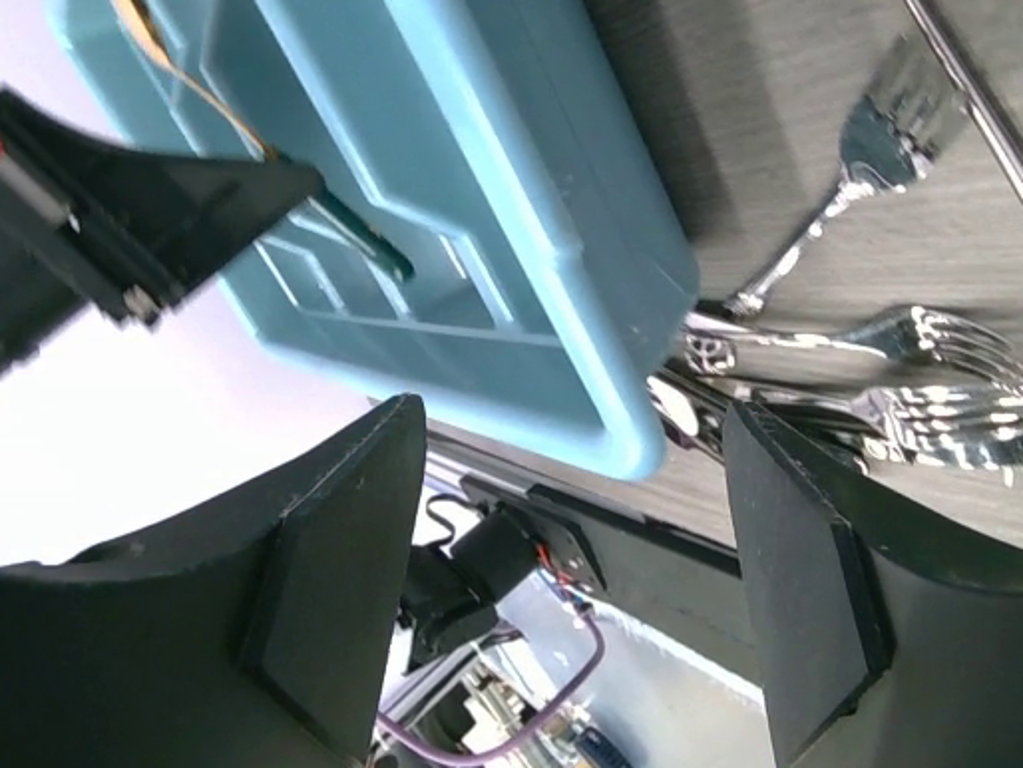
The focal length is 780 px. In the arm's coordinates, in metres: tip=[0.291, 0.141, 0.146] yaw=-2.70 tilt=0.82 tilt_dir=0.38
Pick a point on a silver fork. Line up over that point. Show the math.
Silver fork: at (904, 120)
Going straight down, the gripper lands at: (930, 136)
Gap right in the image ≈ -0.008 m
Gap up in the image ≈ 0.002 m
Image right, in the arm's axes = (cos(yaw), sin(yaw)) = (cos(-2.70), sin(-2.70)) = (-0.904, -0.427)
Image up, in the arm's axes = (-sin(yaw), cos(yaw)) = (0.427, -0.904)
Move = gap right × image right + gap up × image up = -0.008 × (-0.904, -0.427) + 0.002 × (0.427, -0.904) = (0.008, 0.002) m
Target = tip + move = (0.291, 0.141) + (0.008, 0.002) = (0.299, 0.143) m
Length of the move = √(0.008² + 0.002²) = 0.008 m
Lined up before the move (within 0.02 m)? 0.008 < 0.02, so yes
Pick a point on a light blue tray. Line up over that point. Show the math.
Light blue tray: at (297, 26)
Going straight down, the gripper lands at: (930, 136)
Gap right in the image ≈ -0.202 m
Gap up in the image ≈ -0.017 m, ignoring height (the point only appears above the landing spot because of the viewpoint)
Image right, in the arm's axes = (cos(yaw), sin(yaw)) = (cos(-2.70), sin(-2.70)) = (-0.904, -0.427)
Image up, in the arm's axes = (-sin(yaw), cos(yaw)) = (0.427, -0.904)
Move = gap right × image right + gap up × image up = -0.202 × (-0.904, -0.427) + (-0.017) × (0.427, -0.904) = (0.175, 0.102) m
Target = tip + move = (0.291, 0.141) + (0.175, 0.102) = (0.466, 0.243) m
Length of the move = √(0.175² + 0.102²) = 0.203 m
Lined up before the move (within 0.02 m)? 0.203 ≥ 0.02, so no
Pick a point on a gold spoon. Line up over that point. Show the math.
Gold spoon: at (351, 221)
Going straight down, the gripper lands at: (930, 136)
Gap right in the image ≈ -0.225 m
Gap up in the image ≈ -0.132 m
Image right, in the arm's axes = (cos(yaw), sin(yaw)) = (cos(-2.70), sin(-2.70)) = (-0.904, -0.427)
Image up, in the arm's axes = (-sin(yaw), cos(yaw)) = (0.427, -0.904)
Move = gap right × image right + gap up × image up = -0.225 × (-0.904, -0.427) + (-0.132) × (0.427, -0.904) = (0.147, 0.215) m
Target = tip + move = (0.291, 0.141) + (0.147, 0.215) = (0.438, 0.356) m
Length of the move = √(0.147² + 0.215²) = 0.260 m
Lined up before the move (within 0.02 m)? 0.260 ≥ 0.02, so no
